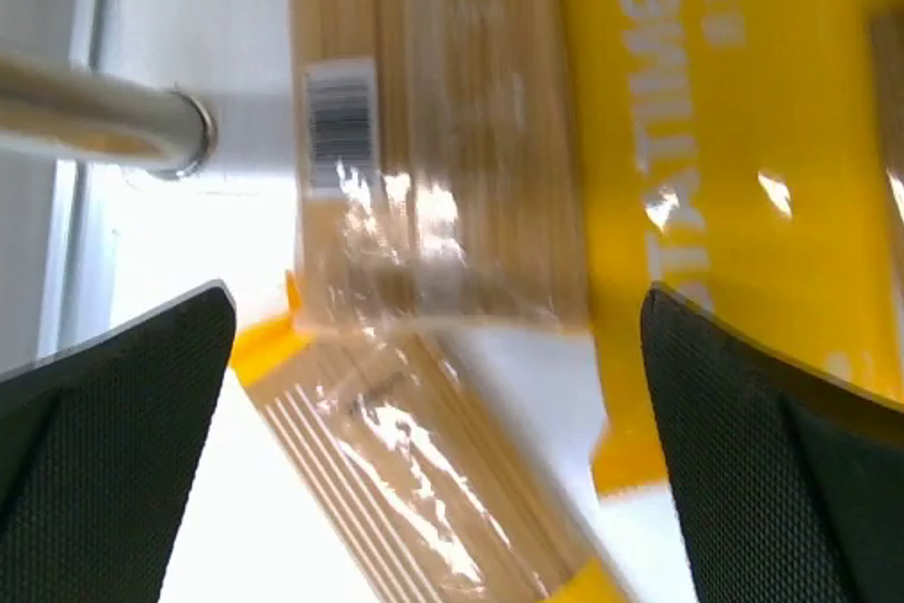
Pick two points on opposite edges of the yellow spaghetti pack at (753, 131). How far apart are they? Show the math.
Actual size ≈ 7.6 cm
Endpoints: (581, 144), (874, 123)
Size in pixels = √((874 - 581)² + (144 - 123)²) = 294 px
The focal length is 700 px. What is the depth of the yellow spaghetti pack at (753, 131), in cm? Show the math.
Distance from the camera = focal length × actual size / size in pixels = 700 × 7.6 / 294 = 18.1 cm
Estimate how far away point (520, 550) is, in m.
0.260
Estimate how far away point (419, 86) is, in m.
0.189
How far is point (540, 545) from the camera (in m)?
0.261
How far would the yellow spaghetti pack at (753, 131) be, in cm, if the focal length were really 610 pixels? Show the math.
Distance from the camera = focal length × actual size / size in pixels = 610 × 7.6 / 294 = 15.8 cm
